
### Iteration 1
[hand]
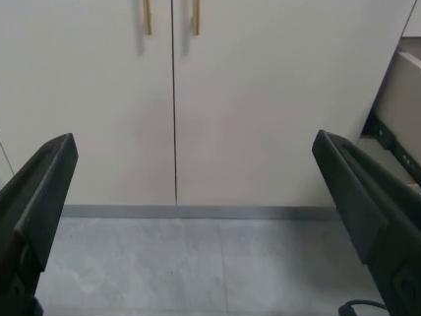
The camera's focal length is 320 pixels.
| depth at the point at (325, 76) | 65.4 cm |
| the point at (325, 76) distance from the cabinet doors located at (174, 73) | 29.5 cm |
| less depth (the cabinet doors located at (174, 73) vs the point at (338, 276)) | the cabinet doors located at (174, 73) |

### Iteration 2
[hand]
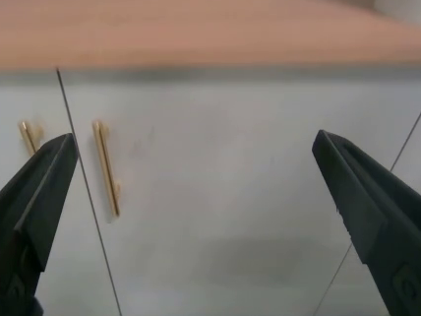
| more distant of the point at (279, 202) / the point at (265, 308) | the point at (265, 308) |

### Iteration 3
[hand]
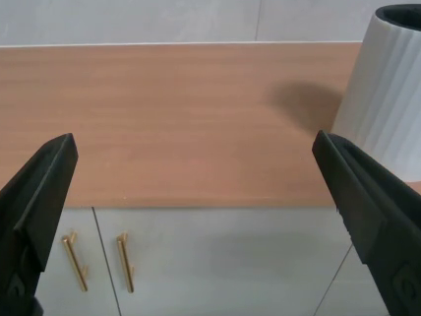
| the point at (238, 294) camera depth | 64.1 cm |
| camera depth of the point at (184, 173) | 45.9 cm |
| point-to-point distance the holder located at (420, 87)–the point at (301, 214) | 21.2 cm |

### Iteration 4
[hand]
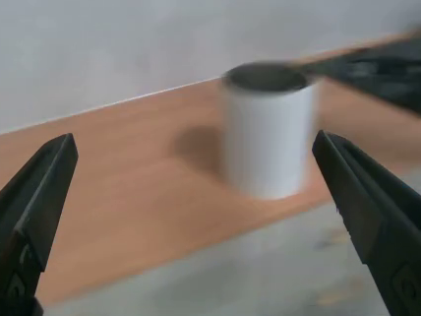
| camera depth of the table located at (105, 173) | 67.4 cm |
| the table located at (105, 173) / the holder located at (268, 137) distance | 36.3 cm |
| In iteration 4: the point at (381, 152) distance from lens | 69.6 cm |

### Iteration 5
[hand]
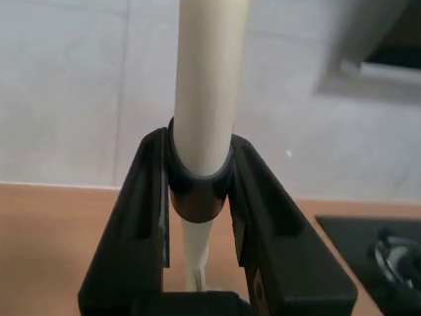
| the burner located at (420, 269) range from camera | 74.6 cm |
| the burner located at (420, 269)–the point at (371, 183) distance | 28.3 cm |
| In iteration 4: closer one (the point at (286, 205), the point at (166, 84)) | the point at (286, 205) |
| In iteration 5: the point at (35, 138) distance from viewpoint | 66.0 cm |
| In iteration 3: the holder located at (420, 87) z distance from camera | 39.7 cm |
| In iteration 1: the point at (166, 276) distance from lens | 84.4 cm |
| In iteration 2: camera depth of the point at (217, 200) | 45.9 cm |
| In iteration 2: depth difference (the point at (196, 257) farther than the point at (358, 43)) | 23.6 cm |
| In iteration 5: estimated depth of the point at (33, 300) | 45.9 cm |
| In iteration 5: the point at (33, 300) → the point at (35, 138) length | 35.0 cm |
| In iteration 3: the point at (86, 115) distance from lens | 56.9 cm |
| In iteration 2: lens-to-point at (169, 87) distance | 33.2 cm |
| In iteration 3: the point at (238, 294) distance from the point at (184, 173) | 32.1 cm |
